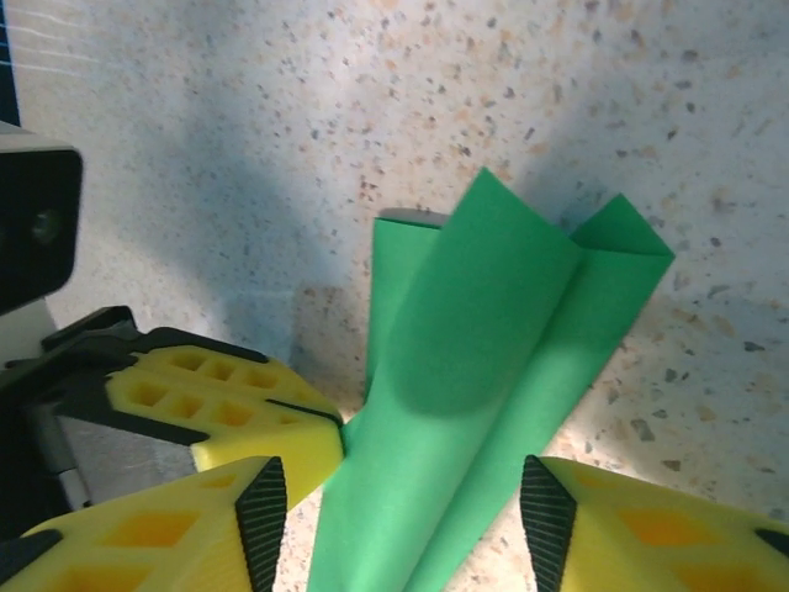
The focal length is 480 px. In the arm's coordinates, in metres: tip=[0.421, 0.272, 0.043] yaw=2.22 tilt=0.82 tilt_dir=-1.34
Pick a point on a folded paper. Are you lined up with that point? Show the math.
Folded paper: pixel (481, 359)
Spot straight below the gripper: (458, 450)
Gap right in the picture: about 0.006 m
Gap up in the picture: about 0.022 m
Picture right, in the arm's axes = (cos(yaw), sin(yaw)) = (cos(2.22), sin(2.22)) = (-0.605, 0.797)
Picture up, in the arm's axes = (-sin(yaw), cos(yaw)) = (-0.797, -0.605)
Move = gap right * picture right + gap up * picture up = 0.006 * (-0.605, 0.797) + 0.022 * (-0.797, -0.605) = (-0.021, -0.009) m
Target = tip + move = (0.421, 0.272) + (-0.021, -0.009) = (0.400, 0.263) m
Distance to move = sqrt((-0.021)^2 + (-0.009)^2) = 0.023 m
Lined up (within 0.02 m)? 0.023 >= 0.02, so no
